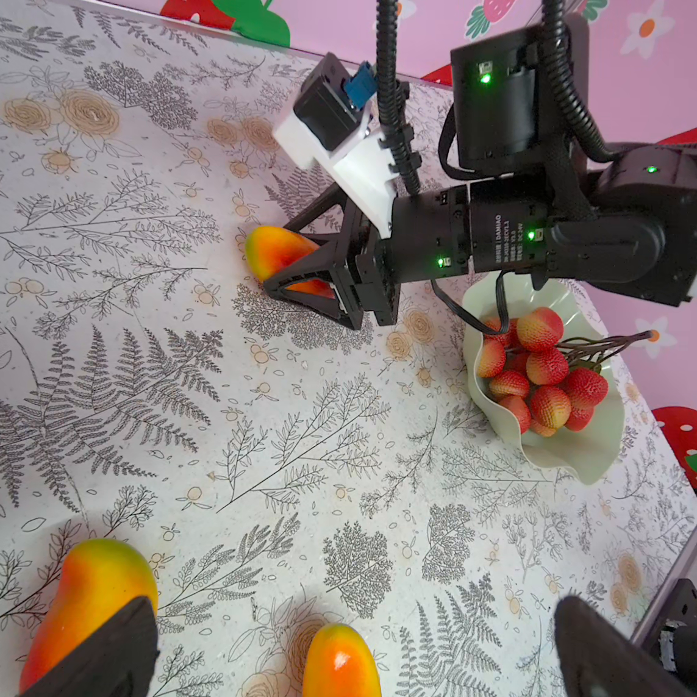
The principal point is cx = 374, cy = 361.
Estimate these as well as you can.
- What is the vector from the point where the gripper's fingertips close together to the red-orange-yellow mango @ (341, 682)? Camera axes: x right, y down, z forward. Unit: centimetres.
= (-1.0, 11.2, 14.3)
